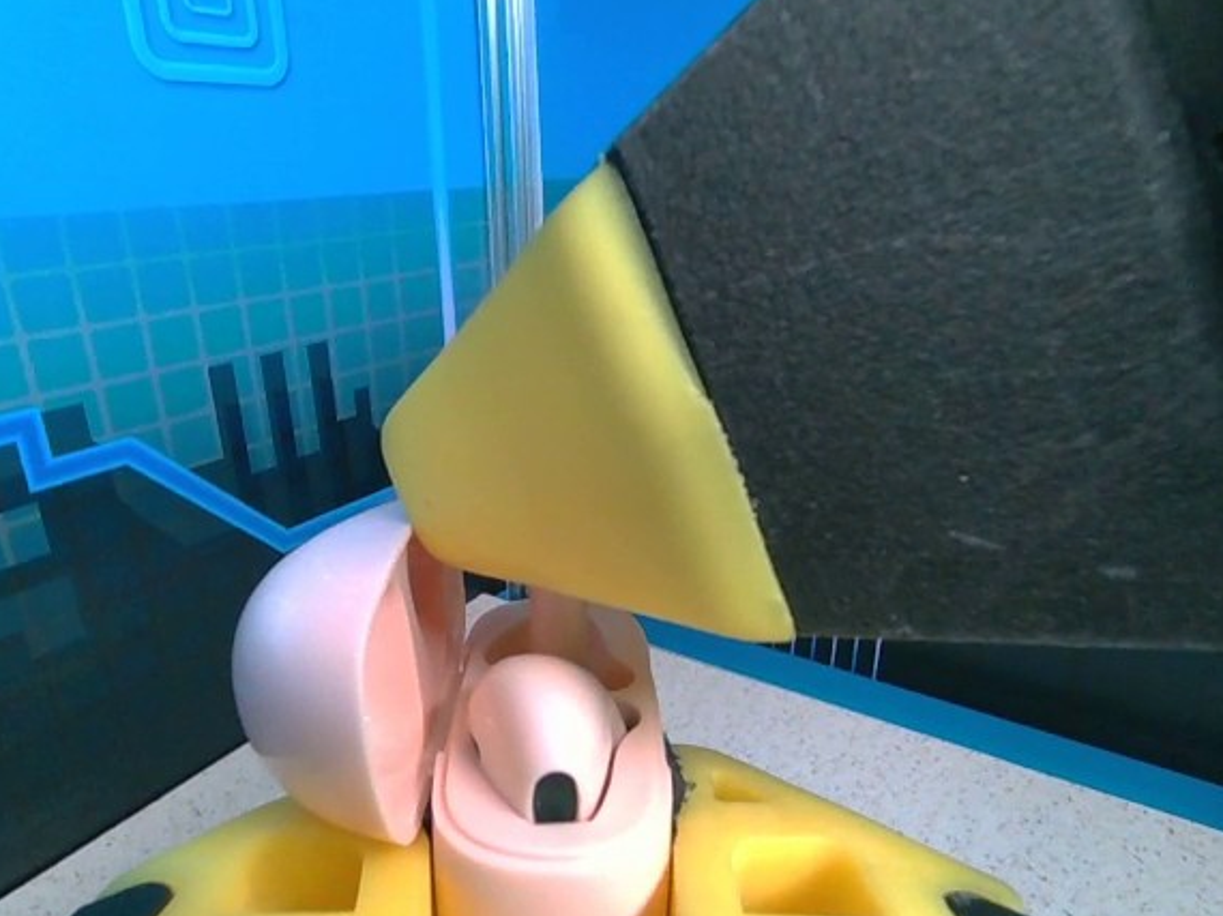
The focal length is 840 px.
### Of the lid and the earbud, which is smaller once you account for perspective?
earbud

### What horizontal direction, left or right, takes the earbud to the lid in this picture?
left

